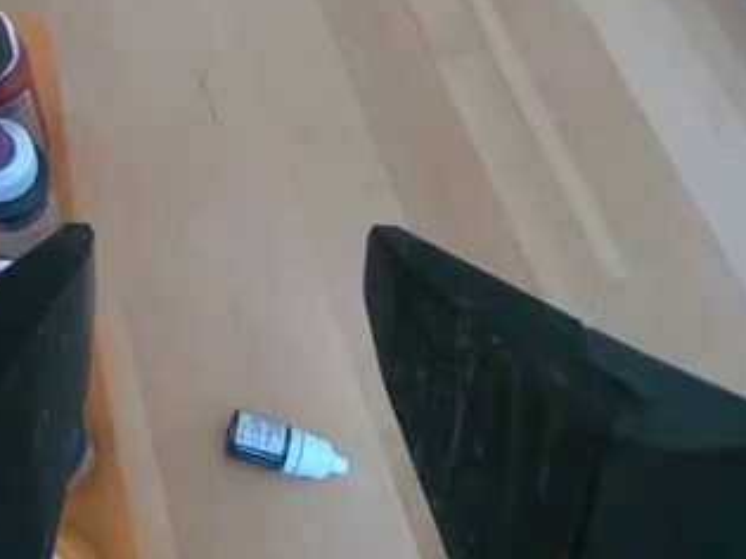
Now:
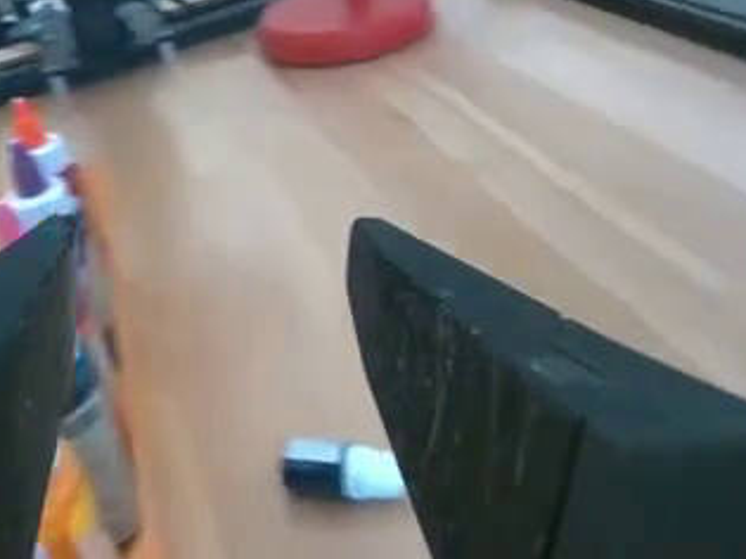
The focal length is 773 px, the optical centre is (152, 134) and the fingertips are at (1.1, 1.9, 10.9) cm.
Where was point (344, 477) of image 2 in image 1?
[287, 460]
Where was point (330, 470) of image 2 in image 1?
[276, 457]
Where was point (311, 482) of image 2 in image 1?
[254, 458]
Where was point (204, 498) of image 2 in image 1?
[152, 456]
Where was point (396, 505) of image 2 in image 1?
[329, 482]
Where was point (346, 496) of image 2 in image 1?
[284, 471]
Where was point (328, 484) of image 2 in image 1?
[270, 463]
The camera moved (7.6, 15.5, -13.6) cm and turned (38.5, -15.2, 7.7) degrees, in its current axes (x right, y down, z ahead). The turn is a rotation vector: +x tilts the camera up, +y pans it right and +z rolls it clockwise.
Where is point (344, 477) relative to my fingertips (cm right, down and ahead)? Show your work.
Same point in image 1: (287, 460)
Lens distortion: small
With the camera's turn undone = (287, 460) rotated by (-38.5, 15.2, -7.7) degrees = (956, 1657)
Disparity in y = 1657 − 477 = 1180 px
Pixels from centre = 1657 − 134 = 1523 px
Depth = (focal length × move down − pixels from centre × move ahead) / disparity = (773 × 15.5 − 1523 × (-13.6)) / 1180 = (11981.5 − (-20712.8)) / 1180 = 32694.3 / 1180 = 27.7 cm
Right of the camera ≈ 7.0 cm
Down from the camera ≈ 12.4 cm
From the fingertips = (right, down, depth) − fingertips = (7.0, 12.4, 27.7) − (1.1, 1.9, 10.9) = (5.9, 10.5, 16.8) cm
If I closed now, would that point be between the fingertips? no
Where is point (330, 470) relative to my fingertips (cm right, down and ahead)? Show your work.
Same point in image 1: (276, 457)
Lens distortion: small
With the camera's turn undone = (276, 457) rotated by (-38.5, 15.2, -7.7) degrees = (923, 1639)
Disparity in y = 1639 − 470 = 1169 px
Pixels from centre = 1639 − 134 = 1505 px
Depth = (focal length × move down − pixels from centre × move ahead) / disparity = (773 × 15.5 − 1505 × (-13.6)) / 1169 = (11981.5 − (-20468)) / 1169 = 32449.5 / 1169 = 27.8 cm
Right of the camera ≈ 6.5 cm
Down from the camera ≈ 12.2 cm
From the fingertips = (right, down, depth) − fingertips = (6.5, 12.2, 27.8) − (1.1, 1.9, 10.9) = (5.4, 10.3, 16.9) cm
If I closed now, would that point be between the fingertips? no
